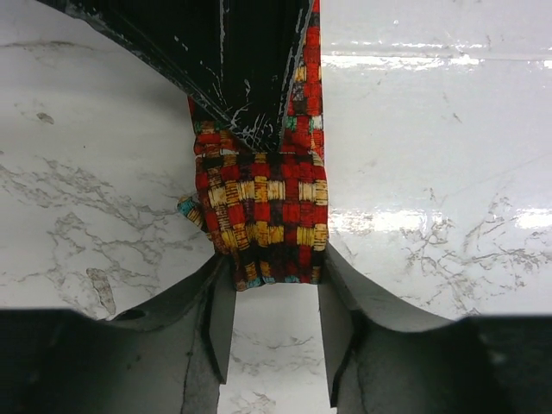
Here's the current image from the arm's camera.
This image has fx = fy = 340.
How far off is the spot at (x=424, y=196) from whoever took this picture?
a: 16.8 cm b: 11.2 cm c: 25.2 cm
a
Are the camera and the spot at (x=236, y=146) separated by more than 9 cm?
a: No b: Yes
b
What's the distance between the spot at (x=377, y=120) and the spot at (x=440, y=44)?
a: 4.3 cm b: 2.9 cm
a
